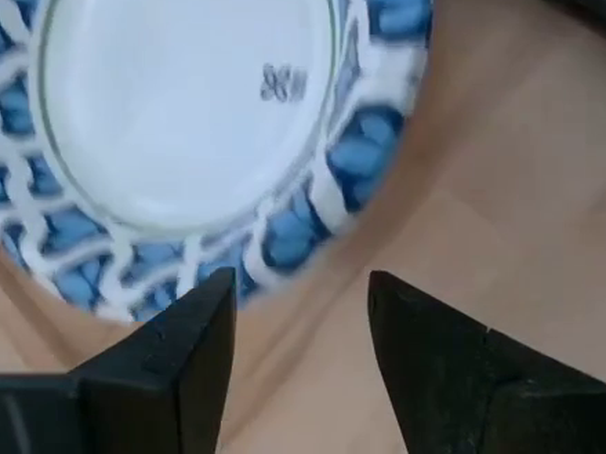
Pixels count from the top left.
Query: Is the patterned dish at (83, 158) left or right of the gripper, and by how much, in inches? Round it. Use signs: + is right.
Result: -3
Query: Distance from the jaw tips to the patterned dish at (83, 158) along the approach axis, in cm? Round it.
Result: 9
